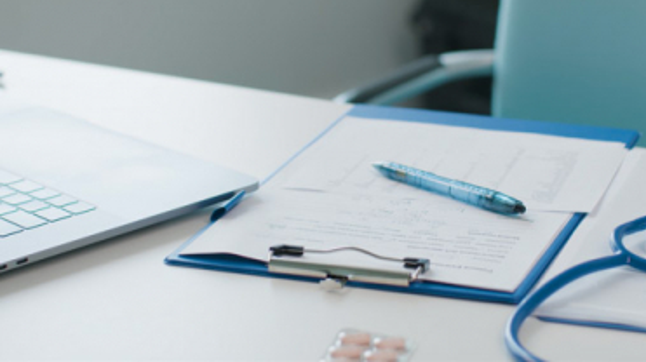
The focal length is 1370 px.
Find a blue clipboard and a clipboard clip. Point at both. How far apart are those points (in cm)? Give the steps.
Blue clipboard: pixel (427, 286), depth ≈ 91.3 cm
Clipboard clip: pixel (343, 272), depth ≈ 92.7 cm
Offset in the image plane ≈ 5.7 cm
Depth offset = 92.7 − 91.3 = 1.4 cm
Straight-line distance = √(offset in the image plane² + depth offset²) = √(5.7² + 1.4²) = 5.9 cm
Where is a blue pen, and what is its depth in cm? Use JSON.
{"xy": [453, 188], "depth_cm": 103.6}
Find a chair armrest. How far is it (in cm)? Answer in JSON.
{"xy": [422, 77], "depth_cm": 146.0}
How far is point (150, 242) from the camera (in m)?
0.997
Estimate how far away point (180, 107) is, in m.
1.290
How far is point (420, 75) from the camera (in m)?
1.462
